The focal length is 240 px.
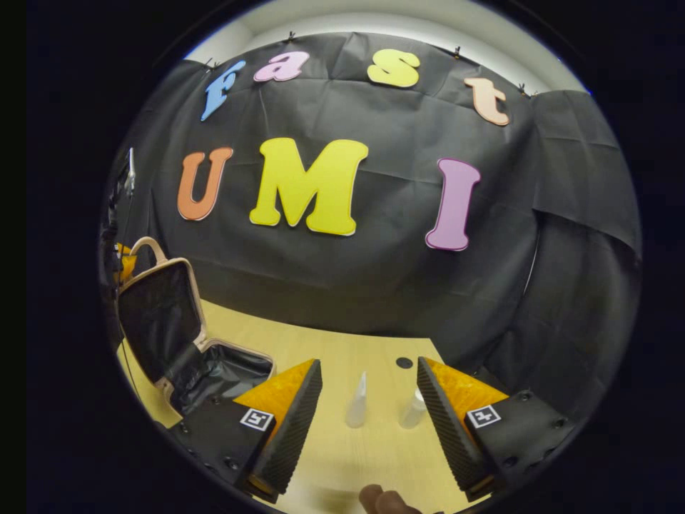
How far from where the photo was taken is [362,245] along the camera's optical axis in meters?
0.698

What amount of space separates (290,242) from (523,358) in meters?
1.035

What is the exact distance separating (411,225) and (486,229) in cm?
28.9

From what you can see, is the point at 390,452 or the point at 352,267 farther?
the point at 352,267

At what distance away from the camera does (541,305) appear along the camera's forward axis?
2.132 ft

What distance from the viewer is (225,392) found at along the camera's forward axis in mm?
411

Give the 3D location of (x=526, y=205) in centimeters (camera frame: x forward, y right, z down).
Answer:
(68.7, 69.9, -25.3)

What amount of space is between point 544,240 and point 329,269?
85.6cm

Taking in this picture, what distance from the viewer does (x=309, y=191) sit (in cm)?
69.1

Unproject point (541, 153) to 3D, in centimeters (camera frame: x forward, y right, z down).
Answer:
(61.7, 80.1, -52.8)

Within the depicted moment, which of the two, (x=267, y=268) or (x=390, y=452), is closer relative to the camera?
(x=390, y=452)

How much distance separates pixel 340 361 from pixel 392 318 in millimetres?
250

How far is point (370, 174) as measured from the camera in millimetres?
663

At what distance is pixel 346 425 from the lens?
1.263 ft

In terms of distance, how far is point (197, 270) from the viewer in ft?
2.534

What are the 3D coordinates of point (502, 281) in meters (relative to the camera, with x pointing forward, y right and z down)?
(0.725, 0.595, 0.091)

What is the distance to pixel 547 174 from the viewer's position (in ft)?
2.036

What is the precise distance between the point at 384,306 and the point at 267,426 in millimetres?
722

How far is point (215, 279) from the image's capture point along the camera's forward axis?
765 millimetres

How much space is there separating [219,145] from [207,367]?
0.803 meters
